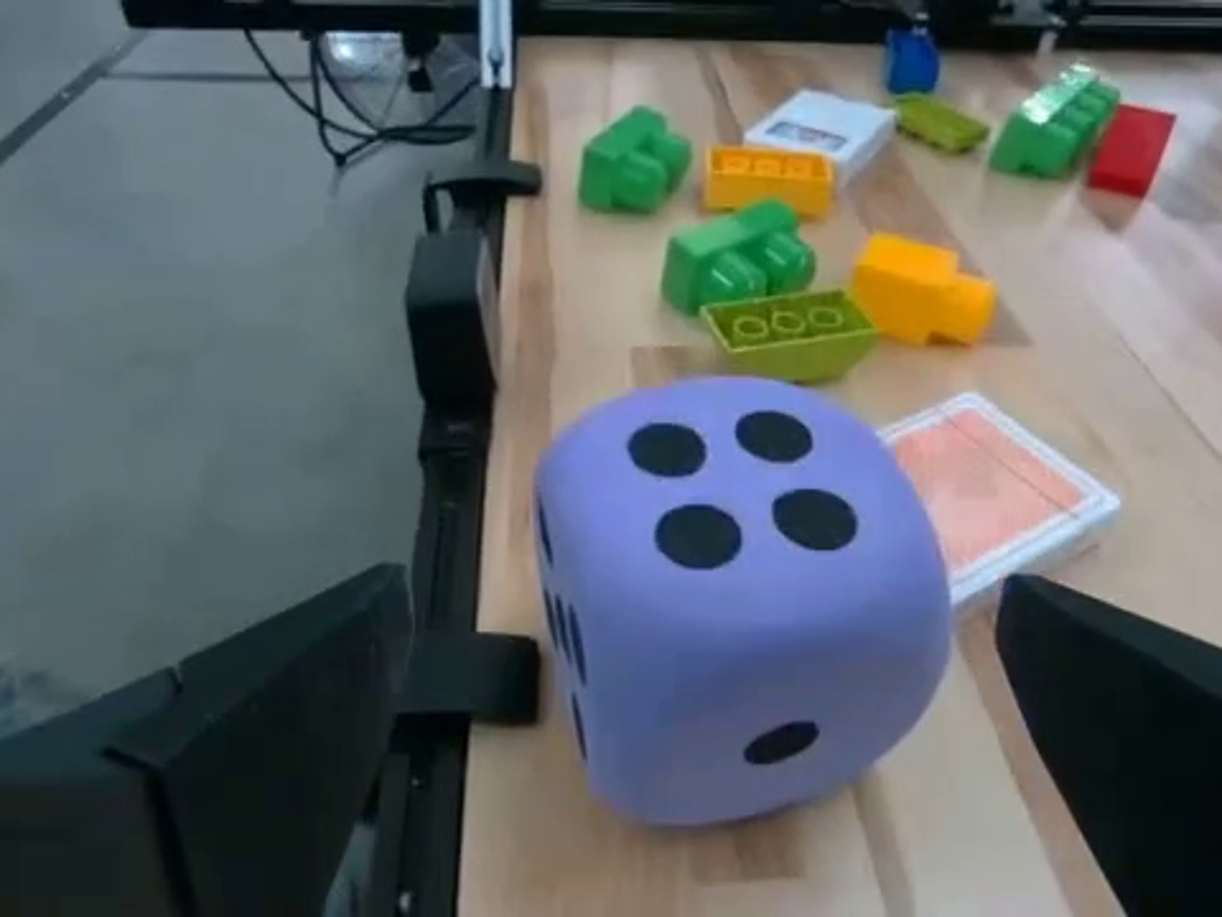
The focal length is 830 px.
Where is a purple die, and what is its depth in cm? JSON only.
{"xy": [739, 592], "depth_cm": 15.7}
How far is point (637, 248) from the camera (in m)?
0.407
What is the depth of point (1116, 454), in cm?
31.1
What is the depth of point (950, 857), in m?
0.200
